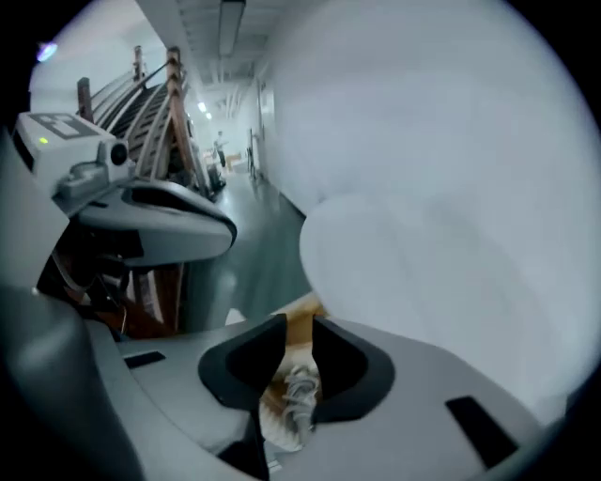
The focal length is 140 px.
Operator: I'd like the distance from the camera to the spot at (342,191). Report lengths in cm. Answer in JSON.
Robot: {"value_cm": 116.0}
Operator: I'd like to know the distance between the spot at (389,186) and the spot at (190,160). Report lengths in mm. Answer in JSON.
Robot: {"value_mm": 2515}
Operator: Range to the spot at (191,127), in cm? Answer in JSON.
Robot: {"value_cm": 180.4}
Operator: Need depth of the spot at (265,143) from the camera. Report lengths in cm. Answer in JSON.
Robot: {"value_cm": 289.9}
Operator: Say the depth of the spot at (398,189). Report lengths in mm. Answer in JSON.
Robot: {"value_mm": 695}
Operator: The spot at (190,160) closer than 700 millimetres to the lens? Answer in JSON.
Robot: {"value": false}
